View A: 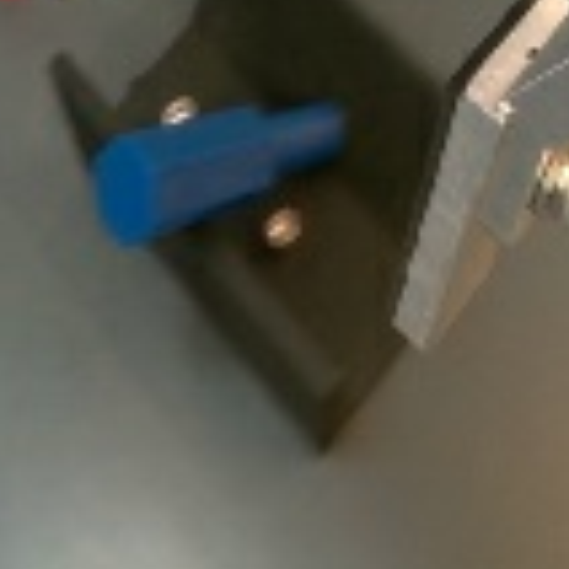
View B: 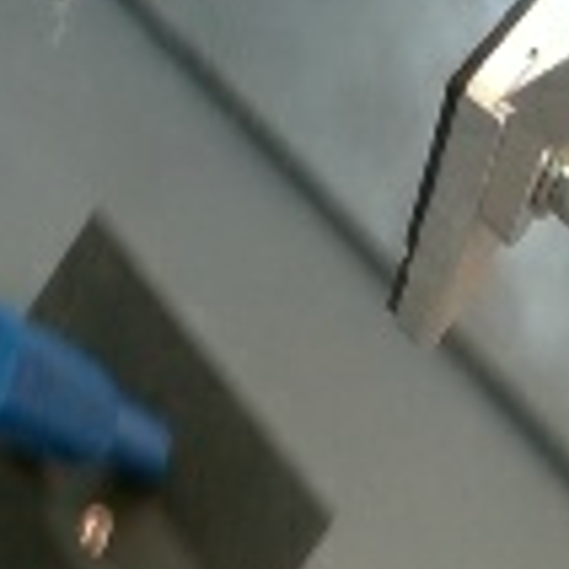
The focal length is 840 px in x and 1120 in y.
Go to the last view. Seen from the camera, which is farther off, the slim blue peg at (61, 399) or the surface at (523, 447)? the surface at (523, 447)
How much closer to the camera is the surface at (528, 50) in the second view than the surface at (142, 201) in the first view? 0.11 metres
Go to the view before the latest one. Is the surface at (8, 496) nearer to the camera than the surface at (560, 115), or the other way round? the surface at (560, 115)
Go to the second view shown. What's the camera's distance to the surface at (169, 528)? approximately 0.27 metres
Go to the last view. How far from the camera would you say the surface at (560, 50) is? approximately 0.10 metres
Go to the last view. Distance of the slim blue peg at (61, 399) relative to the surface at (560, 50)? approximately 0.14 metres
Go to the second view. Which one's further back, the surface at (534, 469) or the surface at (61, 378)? the surface at (534, 469)
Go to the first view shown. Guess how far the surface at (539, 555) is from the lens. approximately 0.27 metres
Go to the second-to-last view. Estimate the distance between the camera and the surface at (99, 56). approximately 0.32 metres
